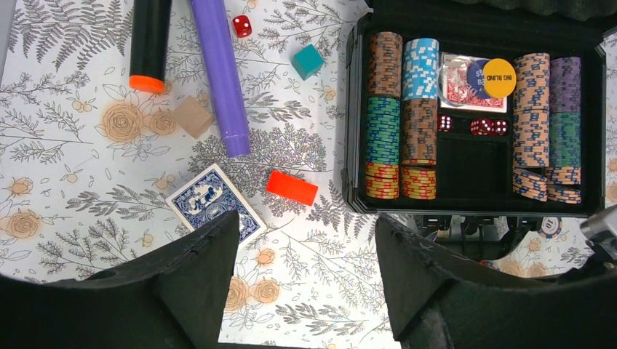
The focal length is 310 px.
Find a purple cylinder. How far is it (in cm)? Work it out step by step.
Location: (217, 16)
Endpoints: (209, 79), (237, 73)
Size in the image = sqrt((237 - 209)**2 + (79 - 73)**2) = 29 px
Actual size ~ 3.0 cm
Distance from the camera = focal length * actual size / size in the image = 310 * 3.0 / 29 = 32.1 cm
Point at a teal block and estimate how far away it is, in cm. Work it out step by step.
Location: (307, 62)
Endpoints: (296, 70), (319, 54)
Size in the image = sqrt((319 - 296)**2 + (70 - 54)**2) = 28 px
Actual size ~ 3.1 cm
Distance from the camera = focal length * actual size / size in the image = 310 * 3.1 / 28 = 34.3 cm
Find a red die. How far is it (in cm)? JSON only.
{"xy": [243, 27], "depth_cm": 34.4}
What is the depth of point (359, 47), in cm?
32.7
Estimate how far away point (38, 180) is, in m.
0.319
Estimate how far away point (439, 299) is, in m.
0.074
